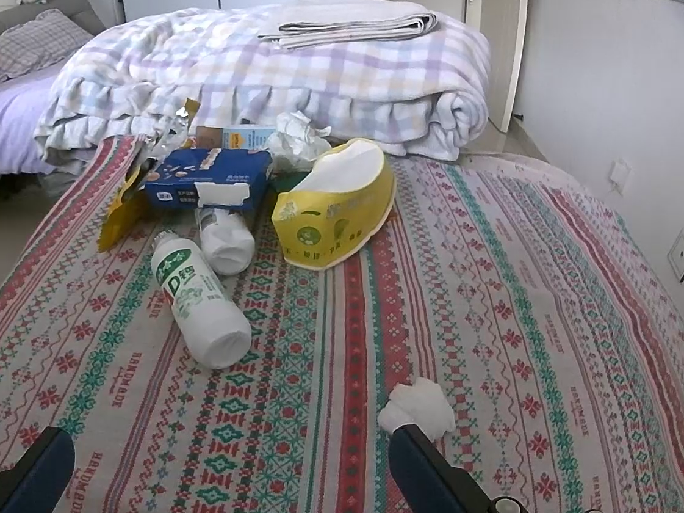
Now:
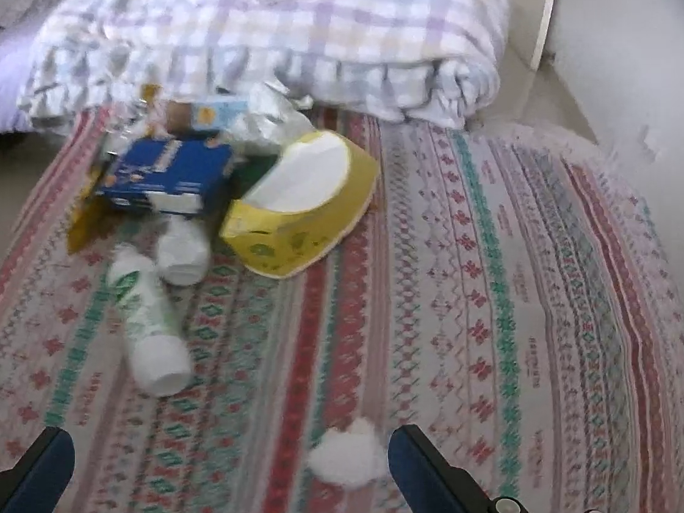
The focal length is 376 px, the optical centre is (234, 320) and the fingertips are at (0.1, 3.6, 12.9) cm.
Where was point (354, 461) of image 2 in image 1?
[425, 415]
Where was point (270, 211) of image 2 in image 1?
[322, 192]
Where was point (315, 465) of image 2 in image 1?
[386, 425]
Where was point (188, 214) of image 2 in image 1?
[233, 207]
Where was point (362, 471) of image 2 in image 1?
[434, 425]
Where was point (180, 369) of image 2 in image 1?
[244, 330]
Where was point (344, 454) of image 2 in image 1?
[413, 410]
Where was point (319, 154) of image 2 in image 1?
[353, 158]
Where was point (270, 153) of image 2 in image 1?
[298, 170]
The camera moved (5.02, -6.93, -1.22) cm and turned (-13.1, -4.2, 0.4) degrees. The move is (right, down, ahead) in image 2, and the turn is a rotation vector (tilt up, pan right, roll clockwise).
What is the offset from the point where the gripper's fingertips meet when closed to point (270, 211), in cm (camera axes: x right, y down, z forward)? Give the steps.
Same point in image 1: (322, 192)
Lens distortion: small
With the camera's turn undone = (322, 192) rotated by (13.1, 4.2, -0.4) degrees = (363, 81)
Disparity in y = 81 - 211 = -130 px
Pixels from centre = 81 - 320 = -239 px
Depth = (focal length * move down - pixels from centre * move ahead) / disparity = (376 * (-6.93) - (-239) * (-1.22)) / (-130) = (-2605.68 - 291.58) / (-130) = -2897.26 / (-130) = 22.3 cm
Right of the camera ~ 2.2 cm
Down from the camera ~ -6.7 cm
From the fingertips = (right, down, depth) - fingertips = (2.2, -6.7, 22.3) - (0.1, 3.6, 12.9) = (2.1, -10.3, 9.4) cm
Would the fingertips close on that exact spot? no
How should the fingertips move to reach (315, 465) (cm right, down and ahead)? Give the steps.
Same point in image 1: (386, 425)
Lens distortion: large, but it mostly cancels out here
With the camera's turn undone = (386, 425) rotated by (13.1, 4.2, -0.4) degrees = (413, 337)
Disparity in y = 337 - 465 = -128 px
Pixels from centre = 337 - 320 = 17 px
Depth = (focal length * move down - pixels from centre * move ahead) / disparity = (376 * (-6.93) - 17 * (-1.22)) / (-128) = (-2605.68 - (-20.74)) / (-128) = -2584.94 / (-128) = 20.2 cm
Right of the camera ~ 4.7 cm
Down from the camera ~ 8.4 cm
From the fingertips = (right, down, depth) - fingertips = (4.7, 8.4, 20.2) - (0.1, 3.6, 12.9) = (4.6, 4.8, 7.3) cm
Would the fingertips close on that exact spot? no
